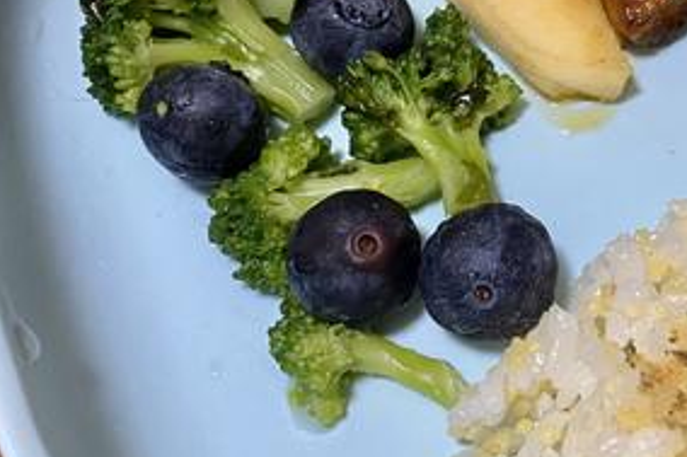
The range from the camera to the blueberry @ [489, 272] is 27.6 centimeters.
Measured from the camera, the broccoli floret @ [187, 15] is 29.5 centimeters away.
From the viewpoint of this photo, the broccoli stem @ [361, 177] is 28.9 centimeters away.
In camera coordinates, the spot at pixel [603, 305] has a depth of 27.9 centimeters.
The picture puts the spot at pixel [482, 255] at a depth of 27.6 centimeters.
